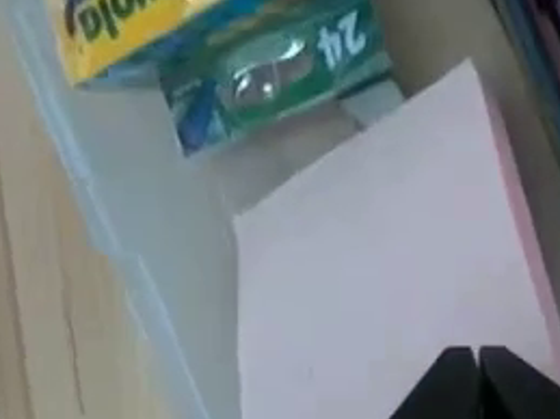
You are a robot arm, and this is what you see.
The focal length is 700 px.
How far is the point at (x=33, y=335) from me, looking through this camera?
263mm
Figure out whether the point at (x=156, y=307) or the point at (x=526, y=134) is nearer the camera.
the point at (x=526, y=134)
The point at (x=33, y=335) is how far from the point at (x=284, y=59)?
150mm
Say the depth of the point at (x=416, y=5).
160mm
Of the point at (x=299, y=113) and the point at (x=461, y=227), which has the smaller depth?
the point at (x=461, y=227)
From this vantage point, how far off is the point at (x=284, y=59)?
169mm
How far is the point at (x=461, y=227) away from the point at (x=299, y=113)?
63mm
